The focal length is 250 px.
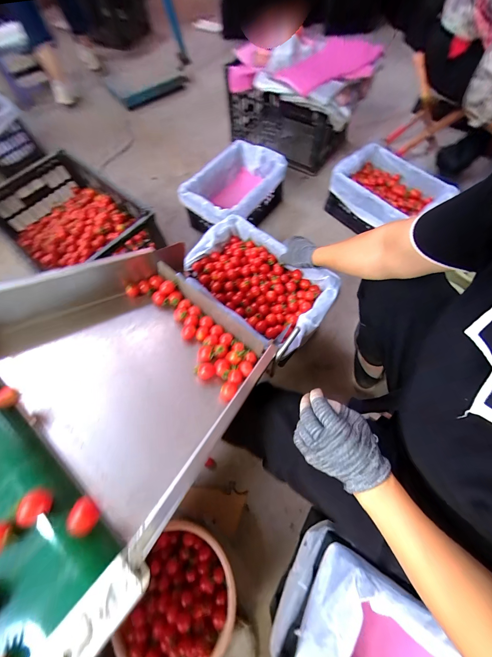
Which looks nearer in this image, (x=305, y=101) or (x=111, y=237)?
(x=111, y=237)

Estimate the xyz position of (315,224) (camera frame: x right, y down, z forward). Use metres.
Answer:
(0.295, -0.441, 1.077)

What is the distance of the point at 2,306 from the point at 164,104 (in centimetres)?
165.5

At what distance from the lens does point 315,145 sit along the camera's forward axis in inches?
43.72

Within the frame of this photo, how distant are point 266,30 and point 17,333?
1.209 metres

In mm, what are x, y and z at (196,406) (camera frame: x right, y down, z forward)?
(-84, 131, 425)

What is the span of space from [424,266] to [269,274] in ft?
1.207

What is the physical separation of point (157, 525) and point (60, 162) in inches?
42.82

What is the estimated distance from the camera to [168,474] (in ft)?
1.170

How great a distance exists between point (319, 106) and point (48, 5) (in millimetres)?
1590

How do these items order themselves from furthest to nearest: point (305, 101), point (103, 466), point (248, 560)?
point (305, 101) → point (248, 560) → point (103, 466)

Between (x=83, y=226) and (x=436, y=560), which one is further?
(x=83, y=226)

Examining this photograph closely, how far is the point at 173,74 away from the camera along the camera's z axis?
4.796 ft

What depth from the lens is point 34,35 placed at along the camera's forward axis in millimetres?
1257

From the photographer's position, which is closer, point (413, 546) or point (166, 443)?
point (413, 546)

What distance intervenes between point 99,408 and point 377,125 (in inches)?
66.71

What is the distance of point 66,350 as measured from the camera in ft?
1.424

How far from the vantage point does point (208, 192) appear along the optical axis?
105.5 cm

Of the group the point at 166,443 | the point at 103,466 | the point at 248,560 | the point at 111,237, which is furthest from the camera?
the point at 111,237

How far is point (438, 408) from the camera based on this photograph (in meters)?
0.266

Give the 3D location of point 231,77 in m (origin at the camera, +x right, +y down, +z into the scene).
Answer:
(-0.058, -0.992, 1.008)

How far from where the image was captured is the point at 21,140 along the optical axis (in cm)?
112.6

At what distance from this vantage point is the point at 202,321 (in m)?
0.509
